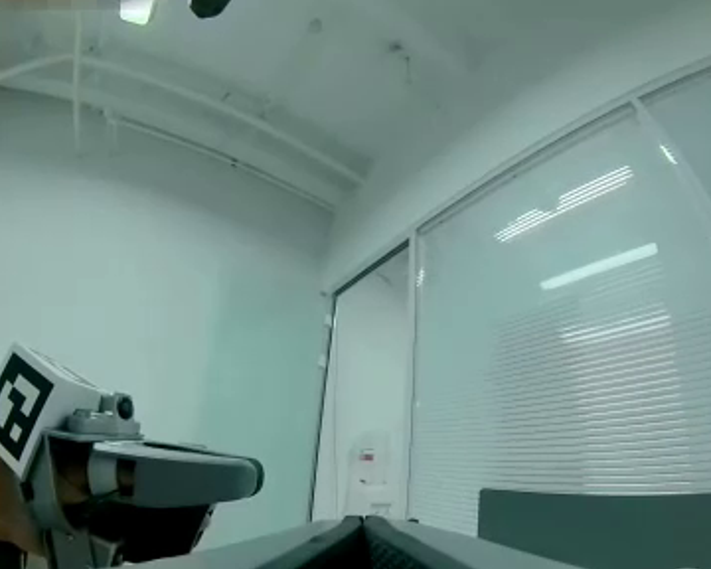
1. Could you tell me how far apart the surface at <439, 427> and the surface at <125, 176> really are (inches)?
Roughly 111.3 inches in a straight line.
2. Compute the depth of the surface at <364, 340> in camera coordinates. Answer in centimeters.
204.6 centimeters from the camera.
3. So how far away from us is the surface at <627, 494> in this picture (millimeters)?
Looks like 448 millimeters.
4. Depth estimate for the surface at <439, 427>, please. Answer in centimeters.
Close to 107.4 centimeters.
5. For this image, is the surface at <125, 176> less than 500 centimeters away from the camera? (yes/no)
Yes.
